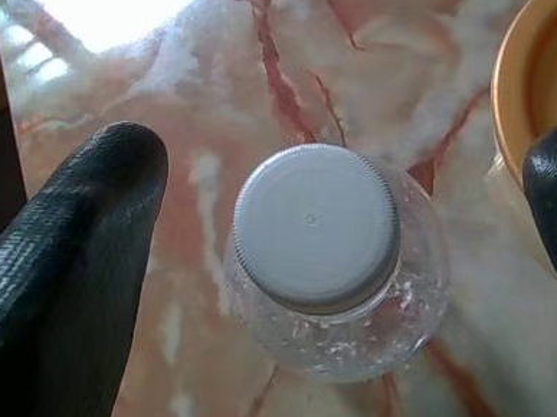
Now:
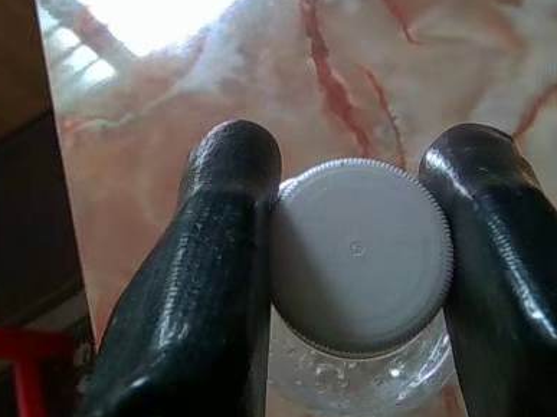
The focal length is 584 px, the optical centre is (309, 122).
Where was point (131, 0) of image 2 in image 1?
[88, 4]
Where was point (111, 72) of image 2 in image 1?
[68, 73]
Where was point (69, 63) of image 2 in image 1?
[23, 62]
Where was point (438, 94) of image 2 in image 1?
[379, 96]
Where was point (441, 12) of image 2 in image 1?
[383, 19]
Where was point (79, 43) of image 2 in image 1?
[34, 41]
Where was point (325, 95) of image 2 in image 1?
[275, 97]
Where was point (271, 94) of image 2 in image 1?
[224, 96]
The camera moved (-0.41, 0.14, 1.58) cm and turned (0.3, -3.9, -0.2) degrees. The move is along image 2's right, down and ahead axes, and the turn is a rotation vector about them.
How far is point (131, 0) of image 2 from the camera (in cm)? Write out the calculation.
In image 1: (88, 4)
Lens distortion: small
Without the rotation = (88, 4) rotated by (-0.3, 3.9, 0.2) degrees = (133, 9)
Disparity in y = 9 - 0 = 9 px, too small to triangulate
Depth ≈ 32.4 cm
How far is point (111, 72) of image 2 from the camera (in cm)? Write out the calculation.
In image 1: (68, 73)
Lens distortion: small
Without the rotation = (68, 73) rotated by (-0.3, 3.9, 0.2) degrees = (114, 77)
Disparity in y = 77 - 72 = 5 px, too small to triangulate
Depth ≈ 30.0 cm
